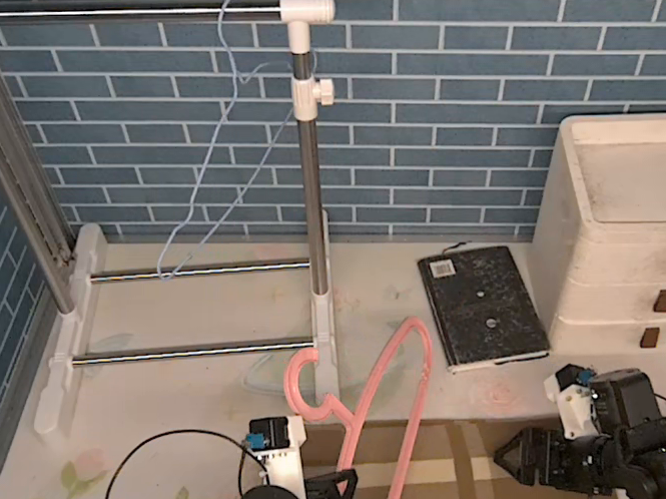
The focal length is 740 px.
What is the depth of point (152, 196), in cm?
120.0
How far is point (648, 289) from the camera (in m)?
0.98
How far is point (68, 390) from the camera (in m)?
1.01
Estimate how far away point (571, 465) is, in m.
0.83
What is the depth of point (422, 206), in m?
1.22
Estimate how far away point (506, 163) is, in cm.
115.2
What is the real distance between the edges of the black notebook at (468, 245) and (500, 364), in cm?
21.8
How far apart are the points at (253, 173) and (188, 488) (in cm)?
40.9
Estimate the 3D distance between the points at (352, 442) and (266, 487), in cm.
19.7
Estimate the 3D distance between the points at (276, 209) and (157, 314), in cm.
26.0
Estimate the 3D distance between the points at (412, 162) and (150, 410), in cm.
53.6
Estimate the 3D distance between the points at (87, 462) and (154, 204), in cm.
44.3
